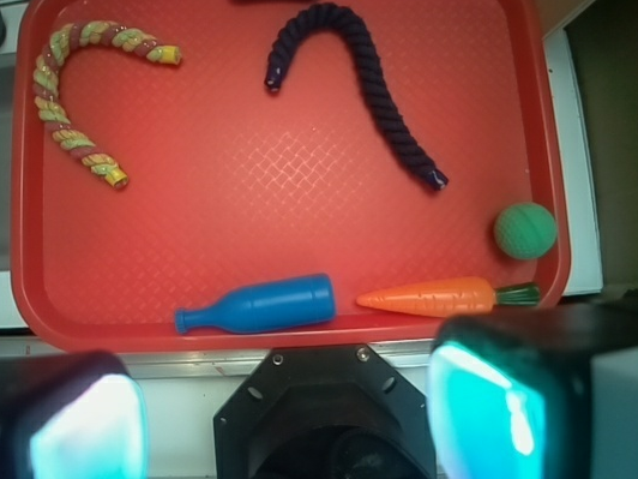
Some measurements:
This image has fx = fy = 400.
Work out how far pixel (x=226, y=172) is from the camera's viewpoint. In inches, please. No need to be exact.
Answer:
around 11 inches
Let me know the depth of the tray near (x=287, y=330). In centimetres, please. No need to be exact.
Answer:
around 27 centimetres
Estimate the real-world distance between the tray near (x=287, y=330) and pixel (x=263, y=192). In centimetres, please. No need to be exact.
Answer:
around 10 centimetres
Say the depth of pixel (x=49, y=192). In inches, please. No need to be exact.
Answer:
around 11 inches
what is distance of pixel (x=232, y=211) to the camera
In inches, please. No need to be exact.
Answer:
around 11 inches
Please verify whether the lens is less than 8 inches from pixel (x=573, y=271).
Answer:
nope
